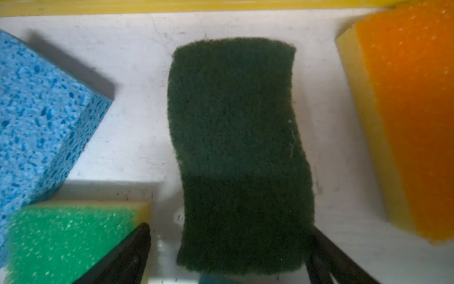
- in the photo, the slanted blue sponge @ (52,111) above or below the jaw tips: Above
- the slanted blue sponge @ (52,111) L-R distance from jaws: Left: 102mm
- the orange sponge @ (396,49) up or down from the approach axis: Up
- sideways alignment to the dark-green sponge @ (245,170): Right: 10mm
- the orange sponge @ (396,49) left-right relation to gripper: Right
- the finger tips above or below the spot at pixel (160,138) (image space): Below
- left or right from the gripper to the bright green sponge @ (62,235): Left
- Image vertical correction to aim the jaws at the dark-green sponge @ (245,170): Up
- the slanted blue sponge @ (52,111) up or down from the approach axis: Up
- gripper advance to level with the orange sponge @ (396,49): 30mm
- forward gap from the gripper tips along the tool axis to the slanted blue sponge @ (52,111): 30mm
